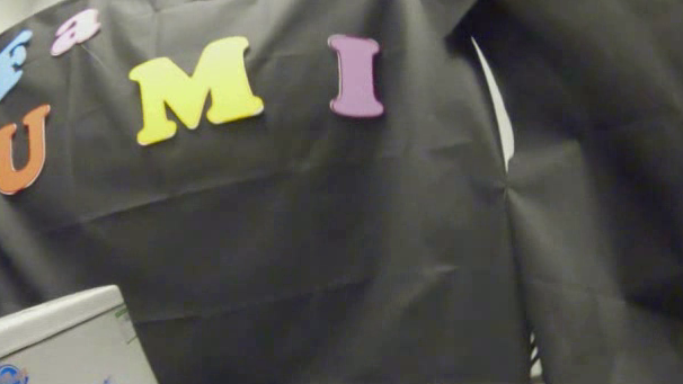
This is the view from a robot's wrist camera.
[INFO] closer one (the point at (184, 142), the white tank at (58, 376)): The white tank at (58, 376).
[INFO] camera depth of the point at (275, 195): 103.9 centimetres.
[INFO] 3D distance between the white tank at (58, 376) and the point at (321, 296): 81.0 centimetres.
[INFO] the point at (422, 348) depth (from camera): 104.1 centimetres.
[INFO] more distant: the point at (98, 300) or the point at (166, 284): The point at (166, 284).
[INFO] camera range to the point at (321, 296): 105.1 centimetres.
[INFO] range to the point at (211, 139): 101.0 centimetres.
